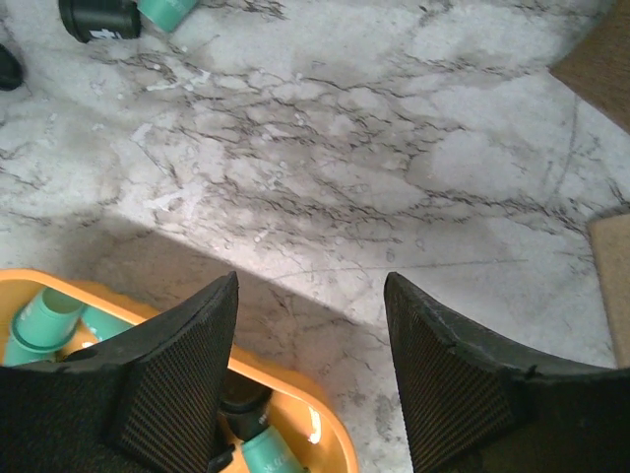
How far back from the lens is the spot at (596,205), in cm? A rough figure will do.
26 centimeters

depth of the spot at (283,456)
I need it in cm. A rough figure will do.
24 centimeters

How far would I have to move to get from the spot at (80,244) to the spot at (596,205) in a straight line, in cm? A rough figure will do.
36 centimeters

